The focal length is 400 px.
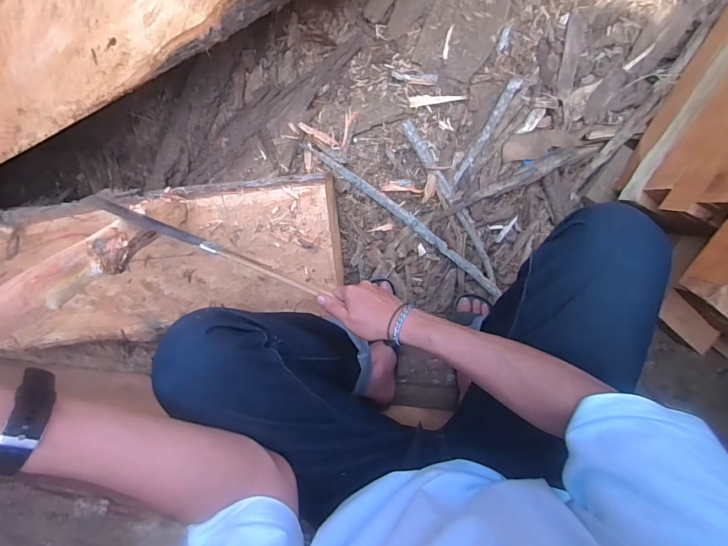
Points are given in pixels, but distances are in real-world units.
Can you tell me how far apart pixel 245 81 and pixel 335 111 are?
0.21 meters

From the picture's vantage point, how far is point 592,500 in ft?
1.04

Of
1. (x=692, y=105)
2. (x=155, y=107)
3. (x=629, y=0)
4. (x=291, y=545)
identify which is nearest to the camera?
(x=291, y=545)

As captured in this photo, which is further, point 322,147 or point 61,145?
point 61,145

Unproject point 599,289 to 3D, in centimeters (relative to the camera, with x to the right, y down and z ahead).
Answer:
(25.2, 1.7, 42.3)

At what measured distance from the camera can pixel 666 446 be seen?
1.079ft

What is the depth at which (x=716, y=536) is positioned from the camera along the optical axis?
252mm

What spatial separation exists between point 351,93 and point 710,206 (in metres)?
0.67

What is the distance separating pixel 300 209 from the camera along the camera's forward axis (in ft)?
2.36

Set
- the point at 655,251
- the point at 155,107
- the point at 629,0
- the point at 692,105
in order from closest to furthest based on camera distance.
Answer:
the point at 655,251
the point at 692,105
the point at 629,0
the point at 155,107

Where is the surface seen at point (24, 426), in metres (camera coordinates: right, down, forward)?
(-0.244, 0.110, 0.284)

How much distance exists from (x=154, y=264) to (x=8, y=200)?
0.67 meters

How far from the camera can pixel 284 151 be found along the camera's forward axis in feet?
2.89

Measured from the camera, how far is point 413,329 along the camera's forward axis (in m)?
0.50

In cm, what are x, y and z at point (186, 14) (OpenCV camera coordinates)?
(-26.7, -39.0, 59.8)

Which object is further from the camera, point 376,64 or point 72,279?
point 376,64

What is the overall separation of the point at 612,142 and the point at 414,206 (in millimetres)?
421

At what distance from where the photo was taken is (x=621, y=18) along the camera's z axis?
792 millimetres

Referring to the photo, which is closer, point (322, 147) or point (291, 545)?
point (291, 545)

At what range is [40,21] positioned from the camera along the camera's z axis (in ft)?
1.84

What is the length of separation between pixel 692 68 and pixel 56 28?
1.07m

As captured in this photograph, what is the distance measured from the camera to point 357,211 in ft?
3.02

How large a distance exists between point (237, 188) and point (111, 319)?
368 mm
